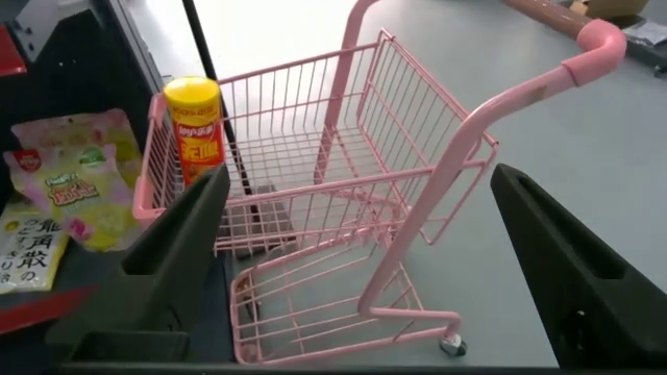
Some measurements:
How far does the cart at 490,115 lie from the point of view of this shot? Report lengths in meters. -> 0.382 meters or so.
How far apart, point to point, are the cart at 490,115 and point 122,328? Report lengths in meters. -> Around 0.401 meters.
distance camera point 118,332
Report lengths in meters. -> About 0.061 meters from the camera.
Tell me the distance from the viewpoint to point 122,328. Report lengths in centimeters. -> Looks like 6.2 centimeters.
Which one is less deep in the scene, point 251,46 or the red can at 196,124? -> Closer: the red can at 196,124
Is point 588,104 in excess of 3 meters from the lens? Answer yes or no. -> No.
